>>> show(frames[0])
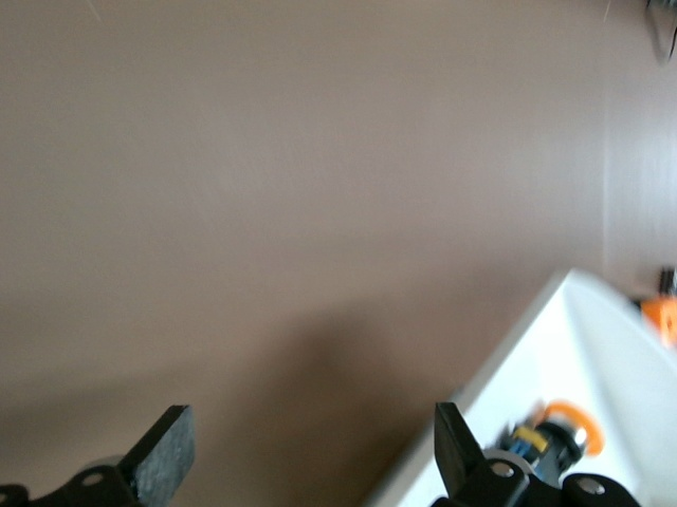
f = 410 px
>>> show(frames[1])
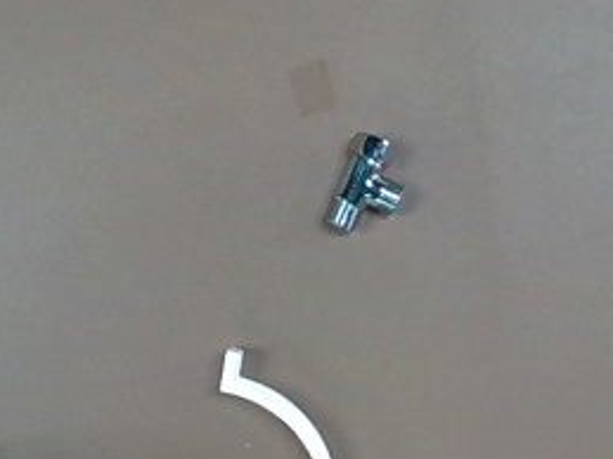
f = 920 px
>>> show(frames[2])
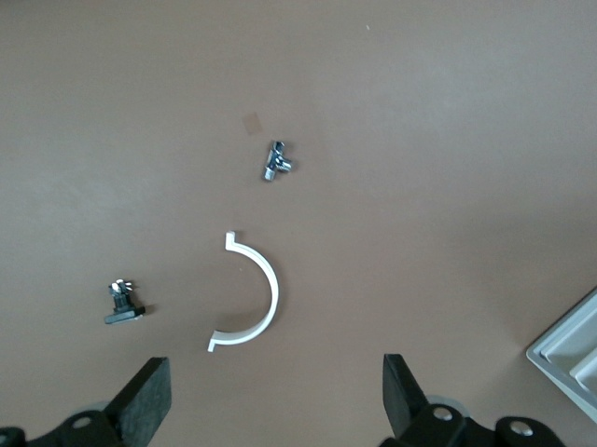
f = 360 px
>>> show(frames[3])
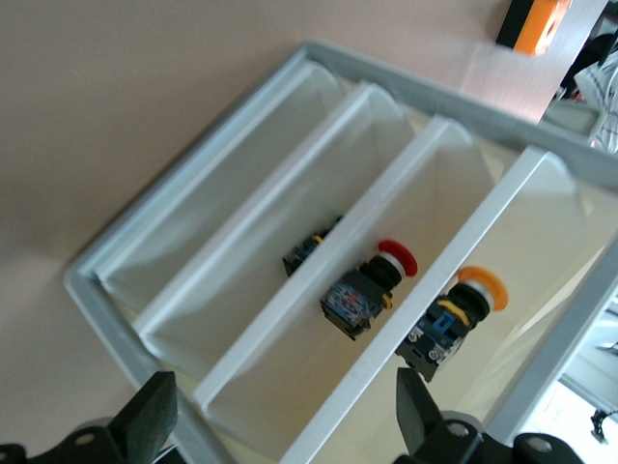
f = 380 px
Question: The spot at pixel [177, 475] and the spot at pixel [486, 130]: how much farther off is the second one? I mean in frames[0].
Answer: About 0.410 meters.

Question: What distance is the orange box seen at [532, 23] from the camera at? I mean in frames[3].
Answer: About 0.529 meters.

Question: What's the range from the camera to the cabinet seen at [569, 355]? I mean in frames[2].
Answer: About 0.542 meters.

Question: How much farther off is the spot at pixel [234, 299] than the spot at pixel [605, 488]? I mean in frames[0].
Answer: About 0.283 meters.

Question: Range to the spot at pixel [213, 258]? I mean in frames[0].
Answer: About 0.364 meters.

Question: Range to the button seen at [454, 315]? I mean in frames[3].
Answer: About 0.239 meters.

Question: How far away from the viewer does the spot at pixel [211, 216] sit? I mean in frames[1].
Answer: About 0.571 meters.

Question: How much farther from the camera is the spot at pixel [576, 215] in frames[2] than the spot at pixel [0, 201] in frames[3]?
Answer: 0.314 meters.

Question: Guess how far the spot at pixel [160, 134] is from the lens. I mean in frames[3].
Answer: About 0.286 meters.

